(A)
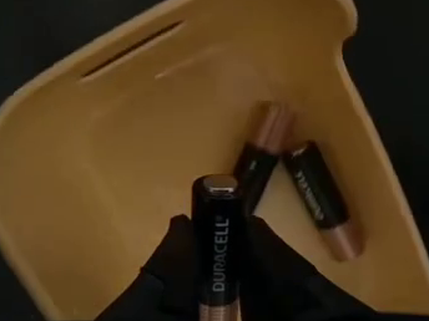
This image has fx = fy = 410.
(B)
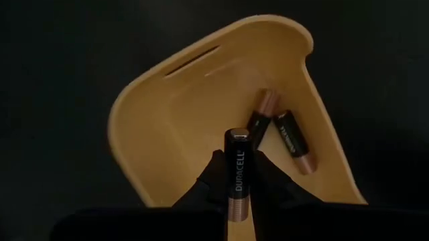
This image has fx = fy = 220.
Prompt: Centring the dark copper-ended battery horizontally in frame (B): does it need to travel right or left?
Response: Left

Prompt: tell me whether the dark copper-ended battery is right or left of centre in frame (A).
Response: Right

